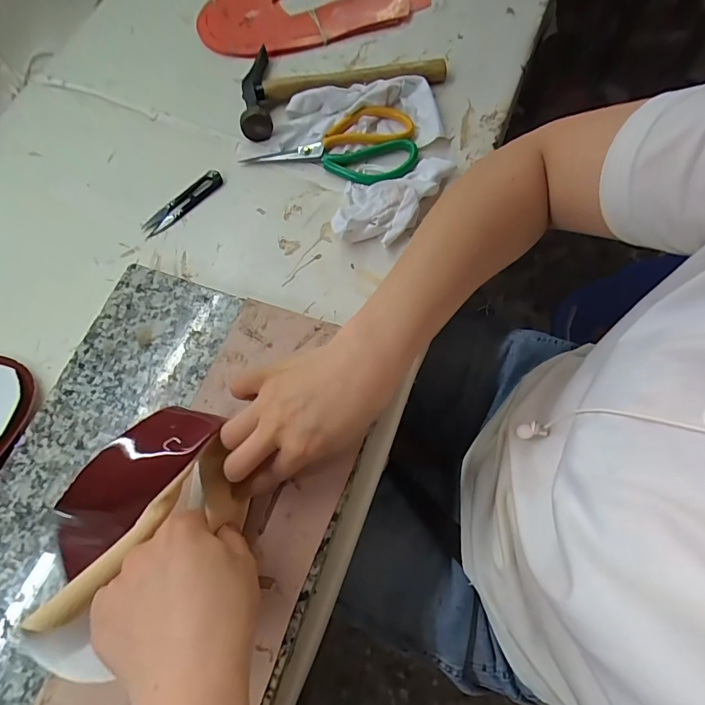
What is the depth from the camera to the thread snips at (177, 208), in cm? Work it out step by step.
Edges: (147, 235), (221, 175)
True span across the line of sight ≈ 10.3 cm
Span in the image = √((221 − 147)² + (235 − 175)²) = 95 px
Focal length ≈ 420 px
Depth = focal length × true span ÷ span in the image = 420 × 10.3 ÷ 95 = 45.5 cm
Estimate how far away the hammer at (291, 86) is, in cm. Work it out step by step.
Edges: (250, 68), (443, 82)
True span across the line of sight ≈ 22.4 cm
Span in the image = √((443 − 250)² + (82 − 68)²) = 194 px
Depth = focal length × true span ÷ span in the image = 420 × 22.4 ÷ 194 = 48.5 cm
